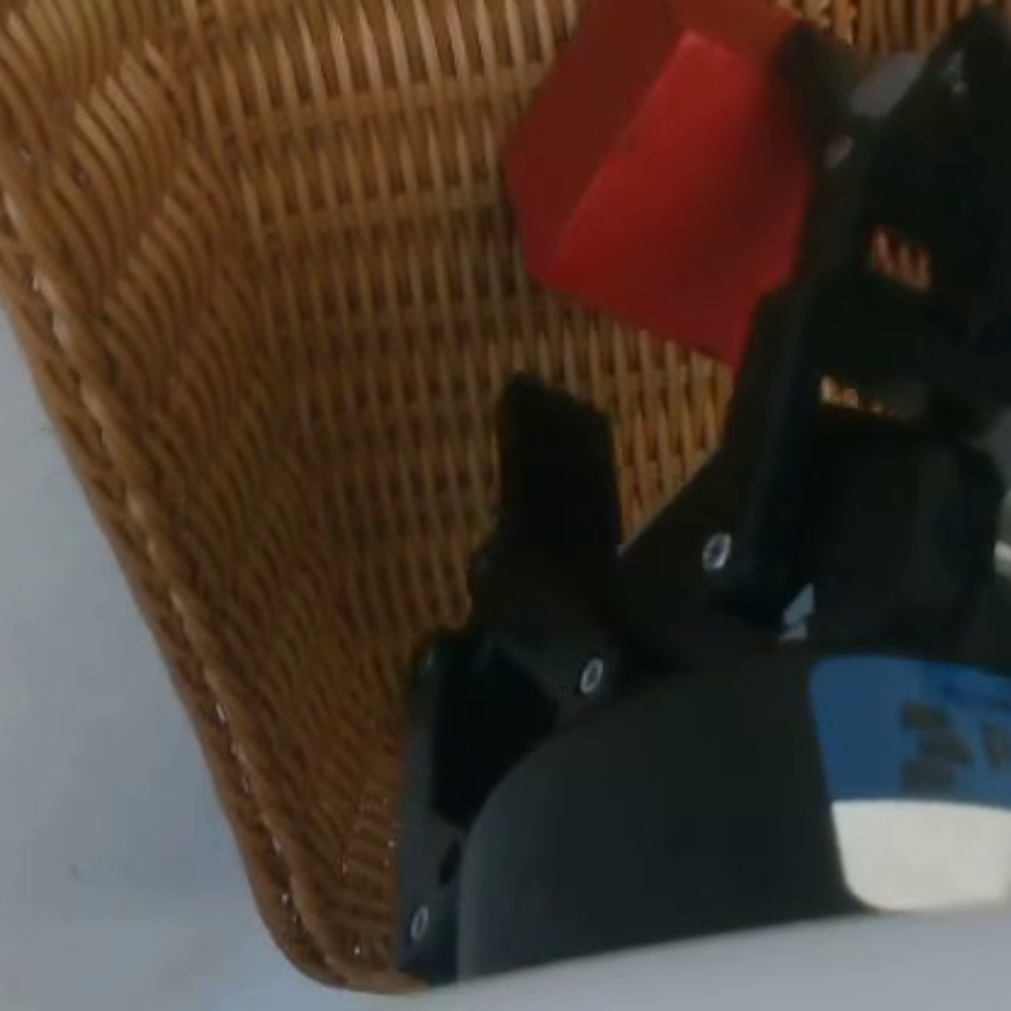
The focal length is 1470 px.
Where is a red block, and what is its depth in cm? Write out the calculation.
Location: (664, 147)
Edges: (591, 308), (765, 1)
Size in pixels = sqrt((765 - 591)^2 + (308 - 1)^2) = 353 px
Physical size ≈ 6.1 cm
Distance from the camera = focal length * physical size / size in pixels = 1470 * 6.1 / 353 = 25.4 cm
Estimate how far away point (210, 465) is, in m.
0.297
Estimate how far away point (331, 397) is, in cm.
32.5
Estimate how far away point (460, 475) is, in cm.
33.8
